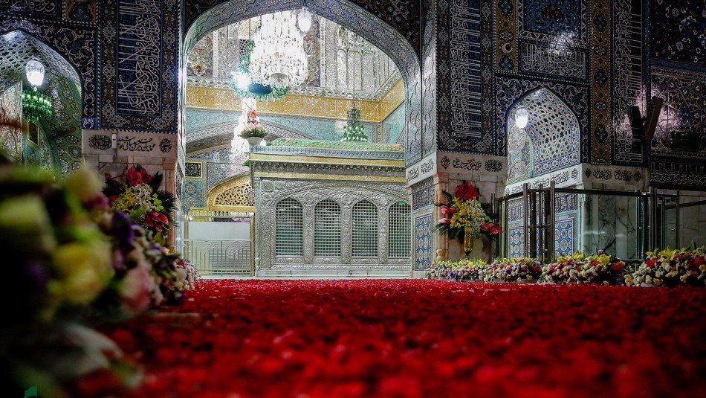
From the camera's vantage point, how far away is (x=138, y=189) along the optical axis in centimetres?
627

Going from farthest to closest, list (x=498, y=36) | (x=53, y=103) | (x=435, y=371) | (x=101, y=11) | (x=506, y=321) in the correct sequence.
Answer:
(x=53, y=103) → (x=498, y=36) → (x=101, y=11) → (x=506, y=321) → (x=435, y=371)

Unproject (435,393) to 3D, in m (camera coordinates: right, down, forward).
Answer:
(0.15, 0.34, 0.92)

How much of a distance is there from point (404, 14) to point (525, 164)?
3.40 m

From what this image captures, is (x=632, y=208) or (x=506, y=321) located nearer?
(x=506, y=321)

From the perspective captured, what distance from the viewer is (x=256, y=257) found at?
1023 centimetres

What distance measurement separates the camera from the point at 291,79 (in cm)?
984

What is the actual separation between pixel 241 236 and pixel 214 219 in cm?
305

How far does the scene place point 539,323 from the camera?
6.29ft

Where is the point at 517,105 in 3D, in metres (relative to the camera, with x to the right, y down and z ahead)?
(2.53, -1.44, 8.02)

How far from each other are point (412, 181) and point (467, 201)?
4.12ft

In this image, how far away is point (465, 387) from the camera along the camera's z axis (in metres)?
0.94

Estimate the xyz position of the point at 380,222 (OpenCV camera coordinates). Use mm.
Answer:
(565, 496, 10891)

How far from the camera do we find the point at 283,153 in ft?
34.7

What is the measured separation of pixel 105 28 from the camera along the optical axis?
256 inches

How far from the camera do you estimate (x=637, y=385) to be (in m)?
0.90

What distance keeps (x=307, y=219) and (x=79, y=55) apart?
5.28 metres

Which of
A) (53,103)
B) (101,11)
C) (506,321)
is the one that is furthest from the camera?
(53,103)

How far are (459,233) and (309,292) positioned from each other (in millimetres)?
4129

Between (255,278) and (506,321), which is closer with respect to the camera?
(506,321)

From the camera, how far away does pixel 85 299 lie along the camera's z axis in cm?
101

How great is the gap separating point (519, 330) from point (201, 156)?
13.9m

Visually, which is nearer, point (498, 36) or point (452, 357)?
point (452, 357)
